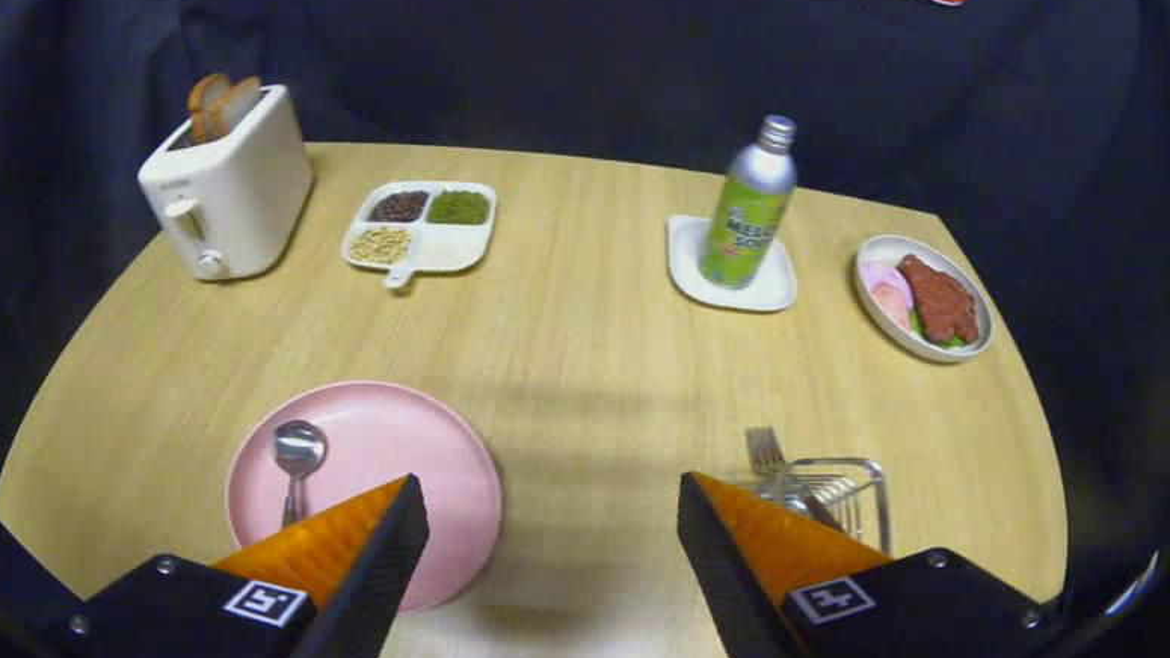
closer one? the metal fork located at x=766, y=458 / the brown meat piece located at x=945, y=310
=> the metal fork
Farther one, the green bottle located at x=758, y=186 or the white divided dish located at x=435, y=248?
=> the white divided dish
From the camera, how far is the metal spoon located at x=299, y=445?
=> approx. 31.3 cm
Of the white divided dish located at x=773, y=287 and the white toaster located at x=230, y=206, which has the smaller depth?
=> the white toaster
